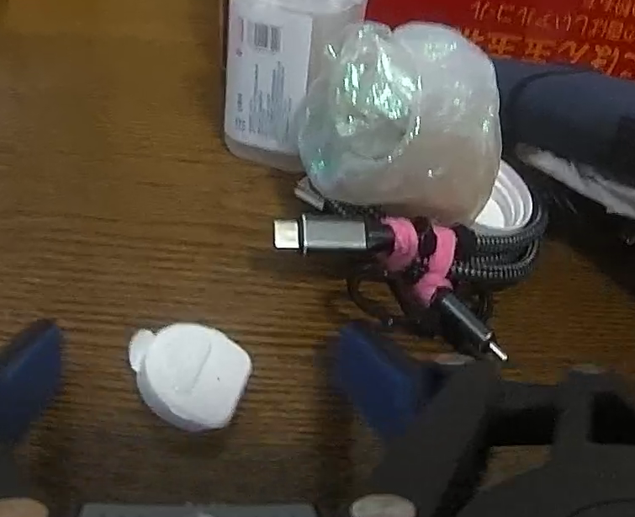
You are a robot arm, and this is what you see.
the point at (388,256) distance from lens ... 18 cm
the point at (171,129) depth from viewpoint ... 25 cm
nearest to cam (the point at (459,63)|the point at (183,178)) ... The point at (459,63)
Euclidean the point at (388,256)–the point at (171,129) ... 12 cm
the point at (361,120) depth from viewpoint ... 17 cm
